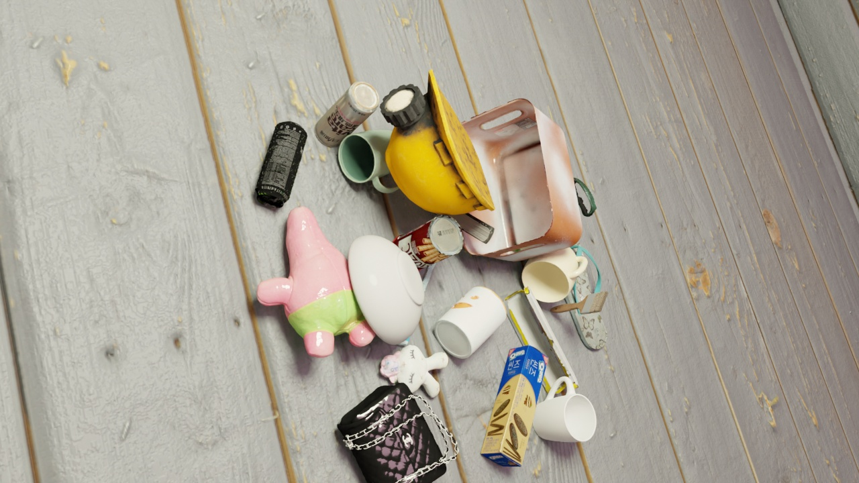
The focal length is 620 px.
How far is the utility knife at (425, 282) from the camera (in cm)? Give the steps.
Edge pixels: (429, 265), (401, 346)
Real size across the view ≈ 14.6 cm
Apparent size = √((429 - 401)² + (346 - 265)²) = 86 px
Distance from the camera = focal length × real size / apparent size = 620 × 14.6 / 86 = 105.3 cm
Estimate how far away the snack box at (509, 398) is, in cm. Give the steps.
Edge pixels: (531, 346), (499, 465)
Real size across the view ≈ 21.6 cm
Apparent size = √((531 - 499)² + (465 - 346)²) = 123 px
Distance from the camera = focal length × real size / apparent size = 620 × 21.6 / 123 = 108.9 cm
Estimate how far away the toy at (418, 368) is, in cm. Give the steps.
Edge pixels: (379, 368), (439, 386)
Real size across the view ≈ 10.2 cm
Apparent size = √((439 - 379)² + (386 - 368)²) = 63 px
Distance from the camera = focal length × real size / apparent size = 620 × 10.2 / 63 = 100.4 cm
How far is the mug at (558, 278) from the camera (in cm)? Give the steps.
Edge pixels: (570, 248), (534, 298)
Real size across the view ≈ 12.0 cm
Apparent size = √((570 - 534)² + (298 - 248)²) = 62 px
Distance from the camera = focal length × real size / apparent size = 620 × 12.0 / 62 = 120.0 cm
